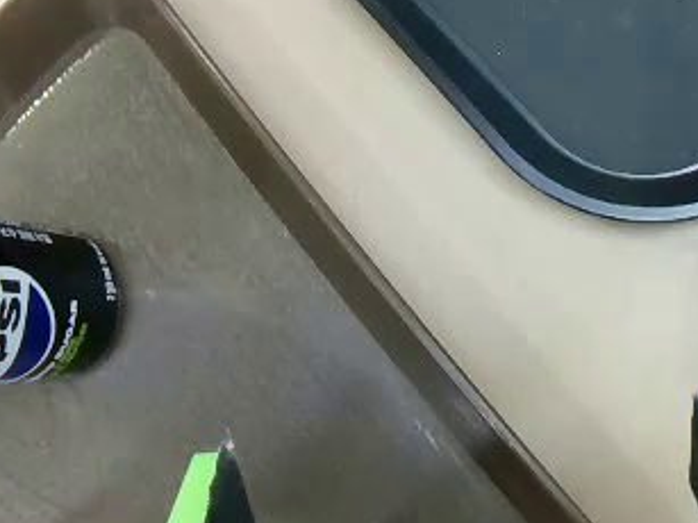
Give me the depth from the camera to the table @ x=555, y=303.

23.6 centimeters.

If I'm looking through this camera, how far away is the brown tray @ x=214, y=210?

26.2 centimeters.

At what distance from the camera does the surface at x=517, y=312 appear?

23.9 centimeters.

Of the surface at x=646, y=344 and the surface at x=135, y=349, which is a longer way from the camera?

The surface at x=135, y=349.

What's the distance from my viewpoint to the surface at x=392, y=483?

24.4 centimeters.

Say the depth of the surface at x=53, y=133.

28.0 centimeters.

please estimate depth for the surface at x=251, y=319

25.7 centimeters.

